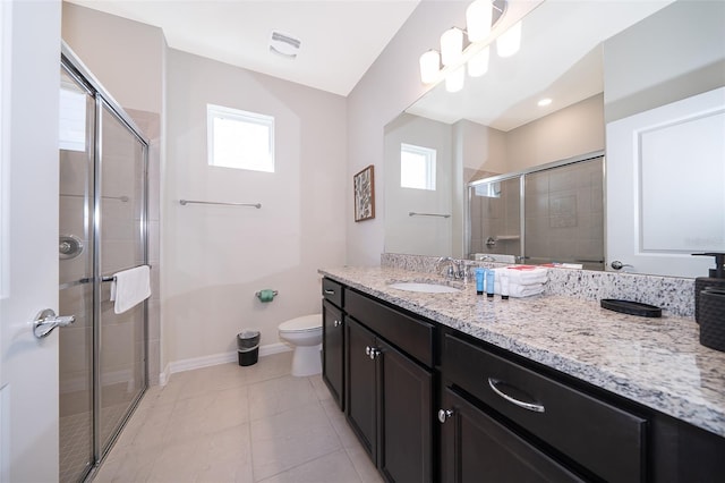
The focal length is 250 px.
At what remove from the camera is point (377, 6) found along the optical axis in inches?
66.9

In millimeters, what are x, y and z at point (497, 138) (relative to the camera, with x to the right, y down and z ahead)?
(656, -497, 1228)

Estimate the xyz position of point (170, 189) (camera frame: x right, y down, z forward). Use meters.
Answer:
(-1.59, -0.43, 2.09)

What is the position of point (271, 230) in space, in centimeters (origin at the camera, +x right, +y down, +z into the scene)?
(-89, -10, 246)

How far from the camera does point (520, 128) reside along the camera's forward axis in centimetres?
113

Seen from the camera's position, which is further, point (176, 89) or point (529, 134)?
point (176, 89)

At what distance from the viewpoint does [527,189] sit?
1.11 meters

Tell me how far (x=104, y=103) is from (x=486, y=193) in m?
2.06

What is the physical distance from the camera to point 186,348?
2150 mm

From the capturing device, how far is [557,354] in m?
0.45

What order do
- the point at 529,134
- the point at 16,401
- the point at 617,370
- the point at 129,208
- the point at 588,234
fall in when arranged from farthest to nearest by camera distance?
the point at 129,208
the point at 529,134
the point at 588,234
the point at 16,401
the point at 617,370

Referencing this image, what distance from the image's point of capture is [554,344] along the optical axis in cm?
49

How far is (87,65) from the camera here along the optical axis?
1778mm

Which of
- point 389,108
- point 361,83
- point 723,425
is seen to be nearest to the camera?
point 723,425

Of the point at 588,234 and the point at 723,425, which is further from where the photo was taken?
the point at 588,234

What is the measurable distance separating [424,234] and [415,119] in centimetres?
80

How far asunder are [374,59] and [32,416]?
8.93 ft

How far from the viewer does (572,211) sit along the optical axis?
959 millimetres

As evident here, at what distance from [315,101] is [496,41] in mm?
1898

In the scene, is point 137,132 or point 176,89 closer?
point 137,132

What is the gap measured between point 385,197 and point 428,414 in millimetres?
1520

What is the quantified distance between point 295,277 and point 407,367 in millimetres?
1876

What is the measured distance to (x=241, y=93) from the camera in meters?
2.34
